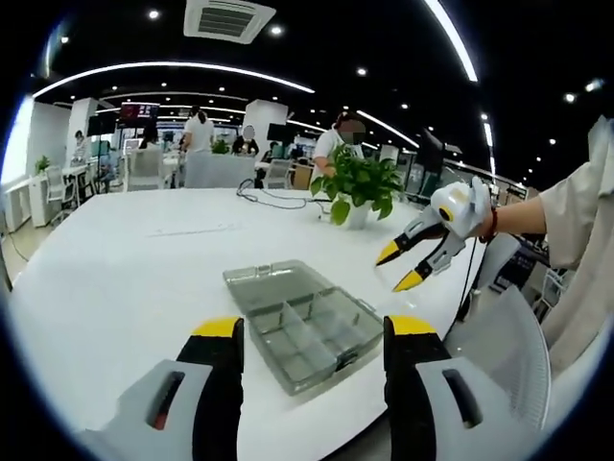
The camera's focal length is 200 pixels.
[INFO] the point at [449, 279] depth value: 49.6 cm
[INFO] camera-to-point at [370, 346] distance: 22.7 cm
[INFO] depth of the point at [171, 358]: 16.4 cm
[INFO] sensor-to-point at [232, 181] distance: 118.4 cm
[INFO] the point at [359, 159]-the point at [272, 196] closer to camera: the point at [359, 159]
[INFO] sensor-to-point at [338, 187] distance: 72.8 cm
